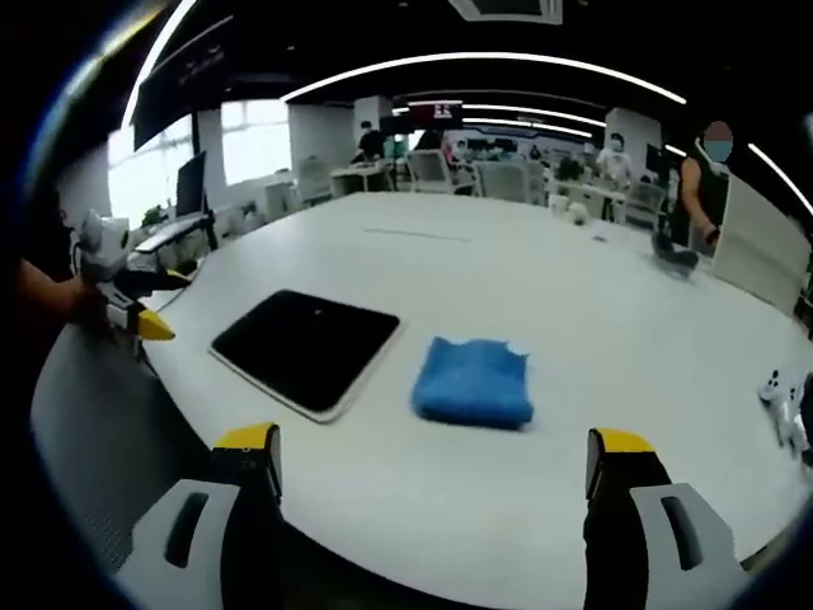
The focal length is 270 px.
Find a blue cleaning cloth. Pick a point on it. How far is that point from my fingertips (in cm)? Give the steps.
Where the fingertips would meet: pixel (445, 420), depth ~ 12.8 cm
Blue cleaning cloth: pixel (470, 381), depth ~ 22.3 cm
Forward = object depth - fingertip depth = 22.3 - 12.8 = 9.5 cm
Right of the fingertips ~ 3.0 cm
Down from the fingertips ~ 0.6 cm
Distance = sqrt(forward**2 + right**2 + down**2) = sqrt(9.5**2 + 3.0**2 + 0.6**2) = 10.0 cm
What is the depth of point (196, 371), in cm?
23.8
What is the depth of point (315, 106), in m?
4.773
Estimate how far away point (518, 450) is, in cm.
18.0
